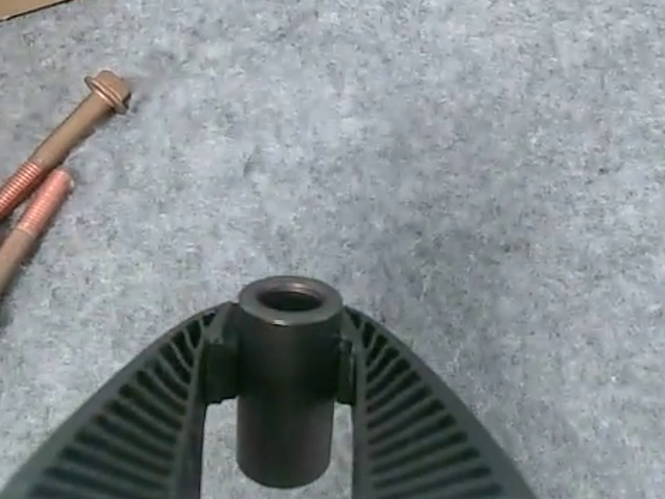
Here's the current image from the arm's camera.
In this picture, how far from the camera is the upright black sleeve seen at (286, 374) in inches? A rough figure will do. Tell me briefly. Depth: 5 inches.
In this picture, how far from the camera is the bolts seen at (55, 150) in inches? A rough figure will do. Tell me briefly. Depth: 10 inches.
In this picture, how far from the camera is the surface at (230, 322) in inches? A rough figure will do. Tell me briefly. Depth: 5 inches.
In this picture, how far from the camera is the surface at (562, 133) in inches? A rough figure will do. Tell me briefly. Depth: 11 inches.
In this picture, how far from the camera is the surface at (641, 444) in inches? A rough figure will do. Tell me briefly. Depth: 9 inches.
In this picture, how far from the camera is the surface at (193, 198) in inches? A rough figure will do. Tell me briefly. Depth: 10 inches.
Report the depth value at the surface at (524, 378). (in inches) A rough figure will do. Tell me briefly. Around 9 inches.
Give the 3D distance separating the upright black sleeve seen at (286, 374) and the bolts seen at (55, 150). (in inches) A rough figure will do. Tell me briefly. Roughly 7 inches.
